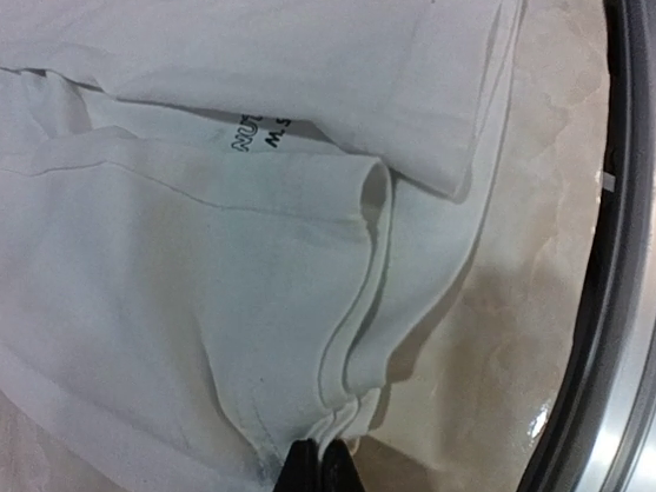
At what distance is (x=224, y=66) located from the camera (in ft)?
0.414

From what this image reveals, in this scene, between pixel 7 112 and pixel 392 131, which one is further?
pixel 7 112

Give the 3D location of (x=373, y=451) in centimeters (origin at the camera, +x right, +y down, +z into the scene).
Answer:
(1.3, 5.5, 9.7)

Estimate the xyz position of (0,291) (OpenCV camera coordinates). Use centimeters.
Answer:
(-13.6, 1.8, 12.8)

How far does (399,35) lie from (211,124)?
69mm

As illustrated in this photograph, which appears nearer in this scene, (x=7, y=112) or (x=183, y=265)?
(x=183, y=265)

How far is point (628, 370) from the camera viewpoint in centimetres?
8.9

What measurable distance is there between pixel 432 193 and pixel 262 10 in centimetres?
9.5

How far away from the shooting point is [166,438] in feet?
0.338

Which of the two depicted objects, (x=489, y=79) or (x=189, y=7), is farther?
(x=189, y=7)

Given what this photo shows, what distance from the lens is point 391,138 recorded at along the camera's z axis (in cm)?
10.8

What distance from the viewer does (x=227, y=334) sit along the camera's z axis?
0.353 ft

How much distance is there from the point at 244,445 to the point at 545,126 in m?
0.130

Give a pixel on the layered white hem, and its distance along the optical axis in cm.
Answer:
(350, 417), 9.5 cm

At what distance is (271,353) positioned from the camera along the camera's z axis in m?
0.102

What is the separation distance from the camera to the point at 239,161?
0.394 feet

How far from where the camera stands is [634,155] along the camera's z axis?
10.4 cm

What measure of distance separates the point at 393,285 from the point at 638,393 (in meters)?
0.081
